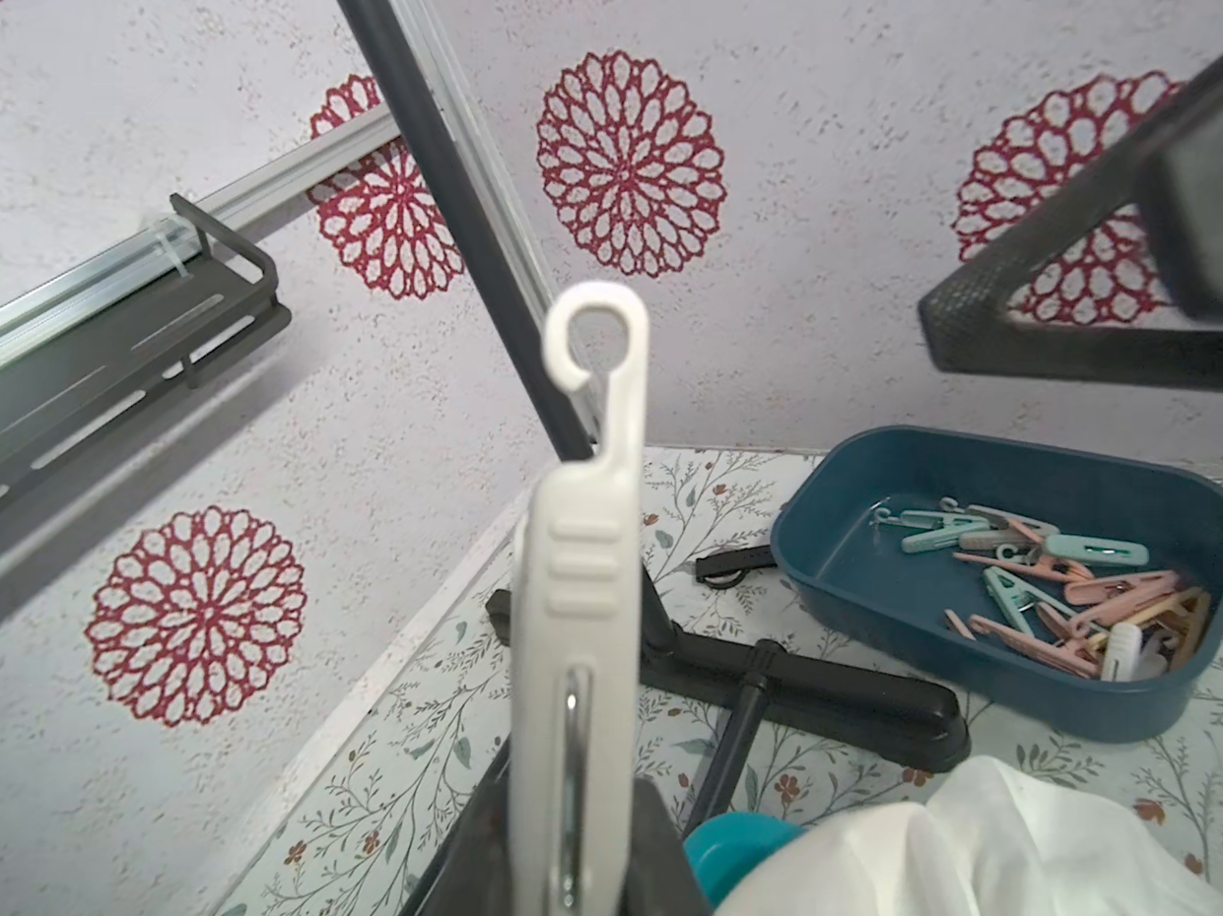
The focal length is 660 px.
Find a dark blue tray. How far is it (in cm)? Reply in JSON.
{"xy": [848, 559], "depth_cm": 53.0}
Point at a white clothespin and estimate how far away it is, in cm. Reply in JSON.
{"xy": [578, 559], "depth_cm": 7.4}
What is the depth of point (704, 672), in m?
0.476
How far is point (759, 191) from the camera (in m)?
0.583
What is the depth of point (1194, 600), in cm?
39.2
